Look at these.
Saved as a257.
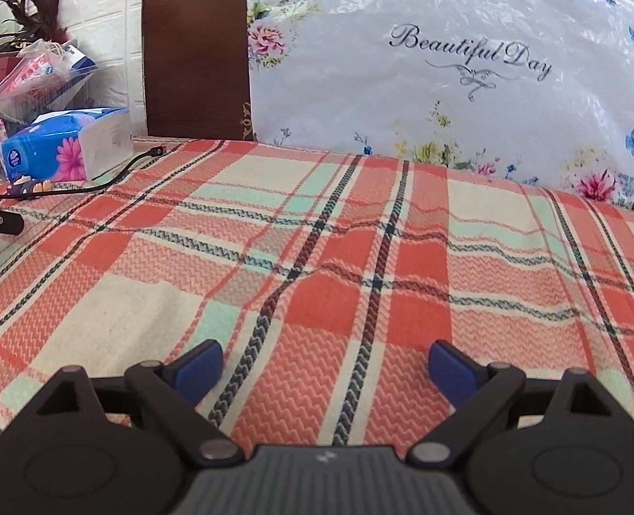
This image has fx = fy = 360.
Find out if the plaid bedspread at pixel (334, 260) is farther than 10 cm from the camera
Yes
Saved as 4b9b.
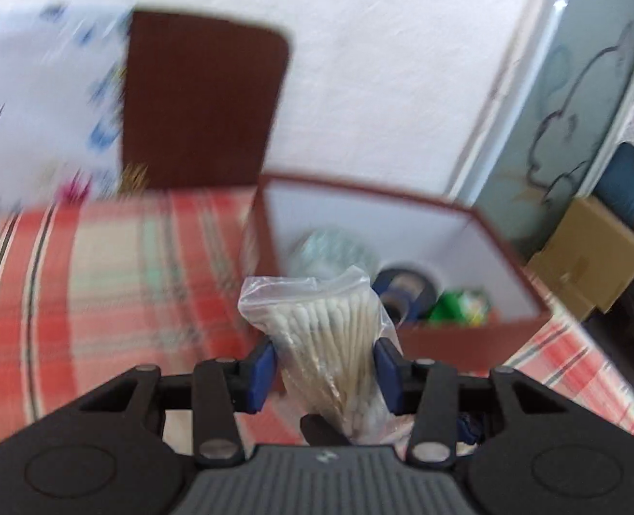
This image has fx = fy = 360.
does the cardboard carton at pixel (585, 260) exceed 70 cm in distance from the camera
Yes
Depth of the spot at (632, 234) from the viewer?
~95.7 cm
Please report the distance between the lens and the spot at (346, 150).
~58.1 cm
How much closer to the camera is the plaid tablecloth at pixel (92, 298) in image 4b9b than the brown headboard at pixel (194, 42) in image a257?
7.0 cm
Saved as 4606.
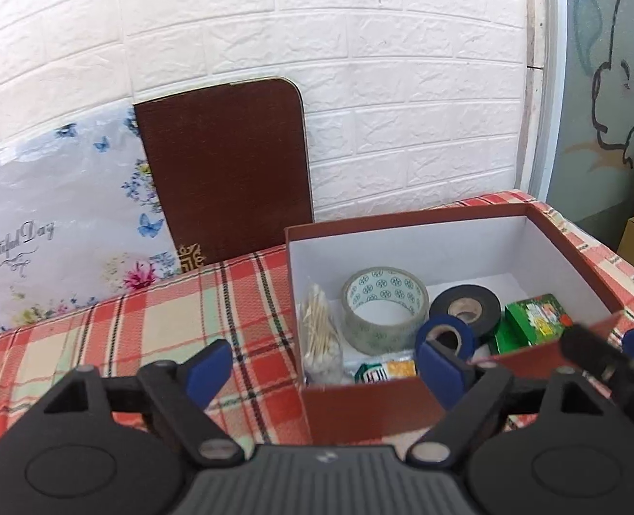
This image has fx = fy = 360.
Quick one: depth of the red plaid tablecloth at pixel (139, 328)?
~38.6 cm
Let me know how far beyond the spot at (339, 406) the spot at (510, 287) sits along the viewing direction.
~17.4 cm
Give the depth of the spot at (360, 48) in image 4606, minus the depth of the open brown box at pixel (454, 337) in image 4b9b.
17.5 cm
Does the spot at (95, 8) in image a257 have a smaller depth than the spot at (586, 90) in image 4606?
Yes
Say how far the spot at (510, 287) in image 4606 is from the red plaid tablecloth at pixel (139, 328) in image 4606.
~44.7 cm
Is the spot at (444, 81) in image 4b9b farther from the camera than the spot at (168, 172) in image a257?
Yes
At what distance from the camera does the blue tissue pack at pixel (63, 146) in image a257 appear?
~26.5 cm
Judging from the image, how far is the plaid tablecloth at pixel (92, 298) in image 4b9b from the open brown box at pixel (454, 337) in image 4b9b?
~31.1 cm
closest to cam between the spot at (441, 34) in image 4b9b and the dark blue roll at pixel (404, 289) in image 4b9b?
The dark blue roll at pixel (404, 289) in image 4b9b
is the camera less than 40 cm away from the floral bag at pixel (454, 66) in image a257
Yes
